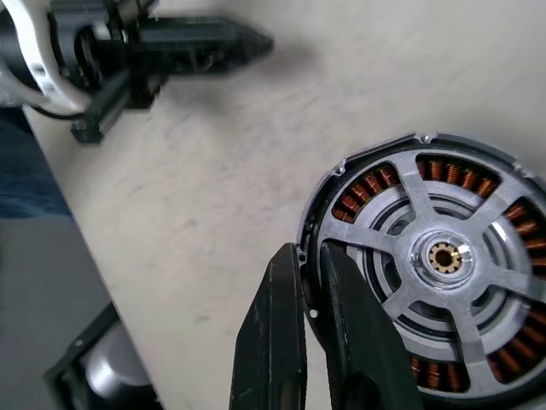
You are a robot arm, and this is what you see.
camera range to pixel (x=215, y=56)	16.8 centimeters
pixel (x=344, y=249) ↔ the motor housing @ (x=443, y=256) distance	2.6 centimeters
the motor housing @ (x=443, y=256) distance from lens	9.1 centimeters
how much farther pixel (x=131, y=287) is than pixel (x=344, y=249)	13.6 centimeters
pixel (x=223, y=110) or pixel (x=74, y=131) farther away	pixel (x=223, y=110)
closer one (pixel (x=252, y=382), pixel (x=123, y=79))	pixel (x=252, y=382)
